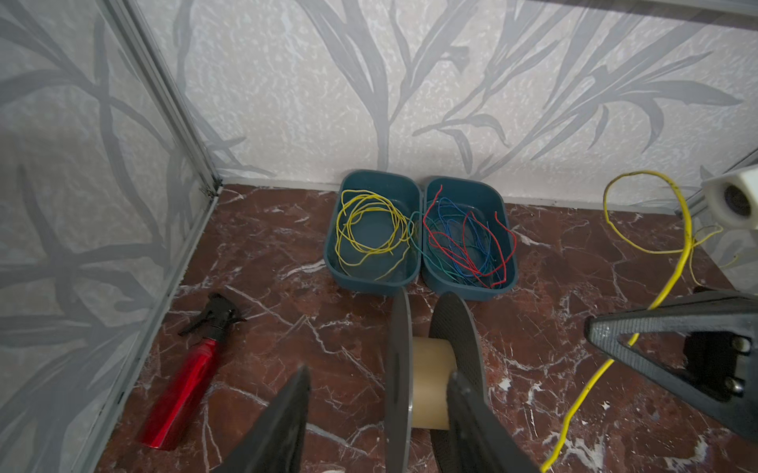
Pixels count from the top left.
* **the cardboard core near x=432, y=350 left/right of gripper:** right
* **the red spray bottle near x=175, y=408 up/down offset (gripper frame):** 23.8 cm down
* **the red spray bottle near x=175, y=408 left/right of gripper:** left
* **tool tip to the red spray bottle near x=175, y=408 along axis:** 14.6 cm
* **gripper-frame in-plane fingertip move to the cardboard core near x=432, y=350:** 6.4 cm right, 15.4 cm down
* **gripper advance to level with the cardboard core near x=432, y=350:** 15.1 cm
